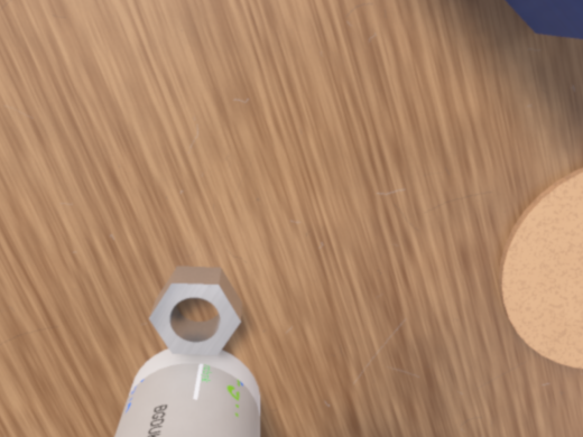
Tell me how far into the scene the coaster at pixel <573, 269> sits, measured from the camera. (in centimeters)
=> Close to 26.3cm.
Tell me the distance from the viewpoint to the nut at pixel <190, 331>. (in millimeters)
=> Roughly 259mm from the viewpoint.
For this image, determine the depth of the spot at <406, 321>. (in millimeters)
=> 272mm.
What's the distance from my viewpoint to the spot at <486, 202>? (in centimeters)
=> 25.5cm from the camera.
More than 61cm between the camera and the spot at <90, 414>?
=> no
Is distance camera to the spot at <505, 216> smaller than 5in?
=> no
